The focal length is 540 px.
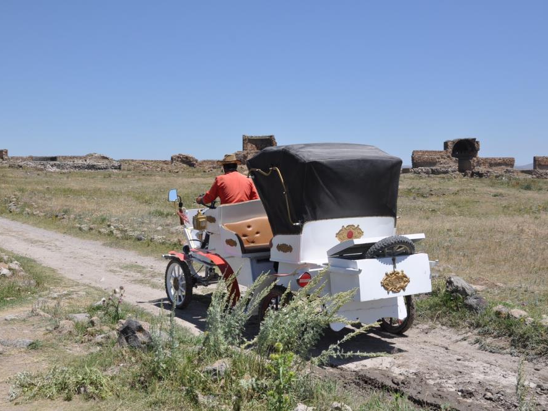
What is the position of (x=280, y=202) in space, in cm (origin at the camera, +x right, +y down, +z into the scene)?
(7, -4, 658)

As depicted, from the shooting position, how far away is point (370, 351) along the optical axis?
6.44 metres

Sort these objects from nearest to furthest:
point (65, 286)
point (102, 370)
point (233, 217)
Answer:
1. point (102, 370)
2. point (233, 217)
3. point (65, 286)

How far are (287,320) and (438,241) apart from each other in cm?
997

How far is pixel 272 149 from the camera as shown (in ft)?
22.1

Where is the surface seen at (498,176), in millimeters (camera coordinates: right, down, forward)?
(17920, -2353, 43599)

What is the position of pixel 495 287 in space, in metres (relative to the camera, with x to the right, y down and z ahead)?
(3.53, 1.31, 8.68)

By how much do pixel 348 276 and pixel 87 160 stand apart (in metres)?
47.2

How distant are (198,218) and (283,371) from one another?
449 centimetres

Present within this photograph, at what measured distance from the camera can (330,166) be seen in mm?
6327

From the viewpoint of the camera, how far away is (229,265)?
7.61 m

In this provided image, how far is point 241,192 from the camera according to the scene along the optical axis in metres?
7.94

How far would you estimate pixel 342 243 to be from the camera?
601cm

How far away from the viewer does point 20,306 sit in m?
7.55

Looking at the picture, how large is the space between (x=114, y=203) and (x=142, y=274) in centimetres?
1388

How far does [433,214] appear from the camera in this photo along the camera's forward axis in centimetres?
2165

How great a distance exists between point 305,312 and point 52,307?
4.20 metres

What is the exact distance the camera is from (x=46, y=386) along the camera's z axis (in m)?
4.43

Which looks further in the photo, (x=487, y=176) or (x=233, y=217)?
(x=487, y=176)

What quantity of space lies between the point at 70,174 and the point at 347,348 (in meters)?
39.0

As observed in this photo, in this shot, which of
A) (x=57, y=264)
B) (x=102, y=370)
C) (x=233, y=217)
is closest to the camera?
(x=102, y=370)

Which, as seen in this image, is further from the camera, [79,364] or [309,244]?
[309,244]

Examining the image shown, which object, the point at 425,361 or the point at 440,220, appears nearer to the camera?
the point at 425,361
